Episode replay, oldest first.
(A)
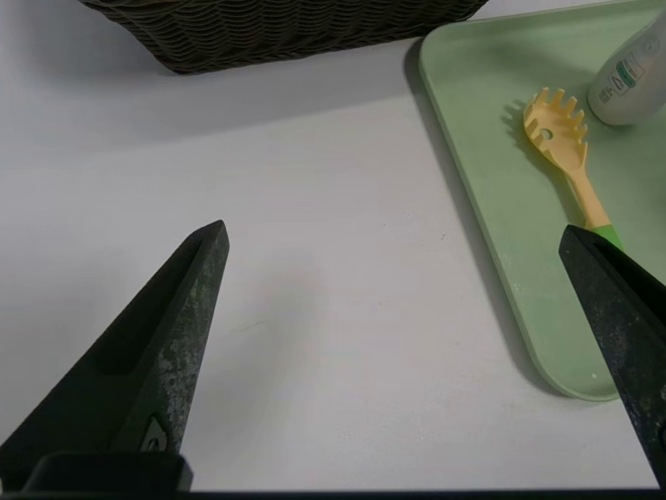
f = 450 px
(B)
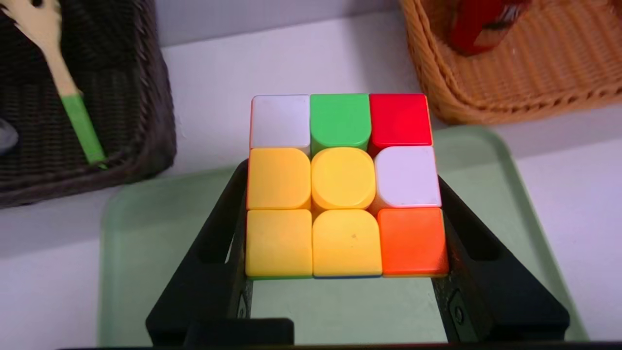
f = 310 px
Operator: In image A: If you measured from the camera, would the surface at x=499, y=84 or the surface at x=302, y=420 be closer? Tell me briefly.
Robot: The surface at x=302, y=420 is nearer.
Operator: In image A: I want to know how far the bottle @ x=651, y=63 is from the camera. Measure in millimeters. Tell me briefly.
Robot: Somewhere near 255 millimetres.
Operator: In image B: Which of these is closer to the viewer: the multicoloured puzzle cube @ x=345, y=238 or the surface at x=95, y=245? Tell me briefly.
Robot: The multicoloured puzzle cube @ x=345, y=238 is in front.
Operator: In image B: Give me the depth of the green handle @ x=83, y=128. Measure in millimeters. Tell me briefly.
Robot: Somewhere near 261 millimetres.
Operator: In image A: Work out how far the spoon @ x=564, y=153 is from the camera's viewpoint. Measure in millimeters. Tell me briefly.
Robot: Somewhere near 285 millimetres.
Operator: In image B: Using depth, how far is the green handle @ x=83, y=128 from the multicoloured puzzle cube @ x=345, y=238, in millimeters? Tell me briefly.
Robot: ~268 millimetres
